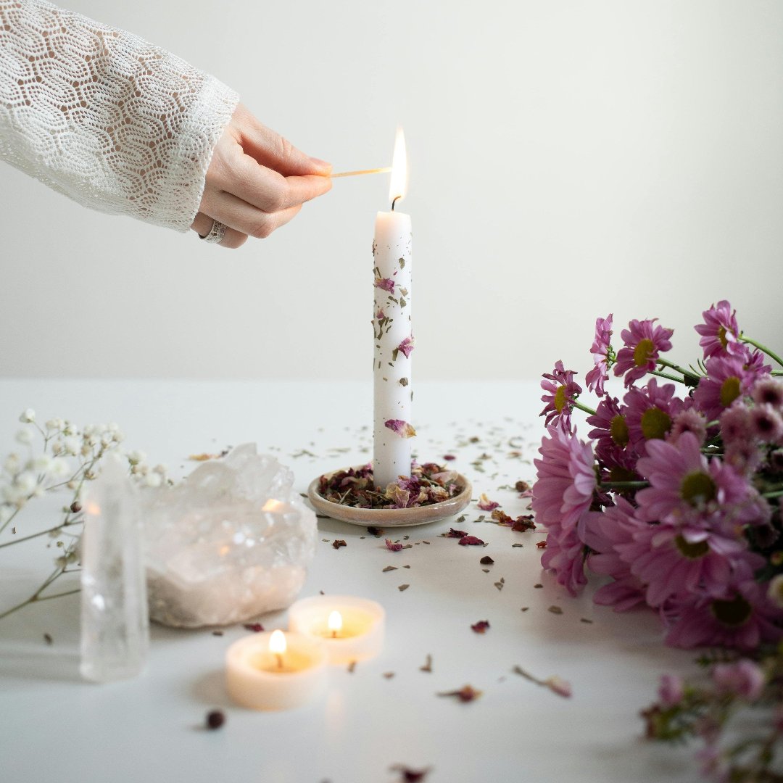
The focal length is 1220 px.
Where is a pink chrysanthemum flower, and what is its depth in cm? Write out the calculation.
Position in the image: (683, 560)
Edges: (618, 554), (763, 560)
Span in pixels = √((763 − 618)² + (560 − 554)²) = 145 px
True span ≈ 5.6 cm
Distance from the camera = focal length × true span / span in pixels = 1220 × 5.6 / 145 = 47.1 cm
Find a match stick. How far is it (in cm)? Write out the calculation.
Position in the image: (362, 172)
Edges: (330, 175), (391, 169)
Span in pixels = √((391 − 330)² + (175 − 169)²) = 61 px
True span ≈ 3.3 cm
Distance from the camera = focal length × true span / span in pixels = 1220 × 3.3 / 61 = 66.0 cm
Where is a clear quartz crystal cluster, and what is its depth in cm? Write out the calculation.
Position in the image: (226, 541)
Edges: (156, 620), (291, 471)
Span in pixels = √((291 − 156)² + (620 − 471)²) = 201 px
True span ≈ 8.4 cm
Distance from the camera = focal length × true span / span in pixels = 1220 × 8.4 / 201 = 51.0 cm
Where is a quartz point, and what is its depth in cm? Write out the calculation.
Position in the image: (114, 578)
Edges: (112, 455), (114, 678)
Span in pixels = √((114 − 112)² + (678 − 455)²) = 223 px
True span ≈ 8.4 cm
Distance from the camera = focal length × true span / span in pixels = 1220 × 8.4 / 223 = 46.0 cm
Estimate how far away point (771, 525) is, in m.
0.473
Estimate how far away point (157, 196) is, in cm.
66.0
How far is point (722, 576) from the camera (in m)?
0.461
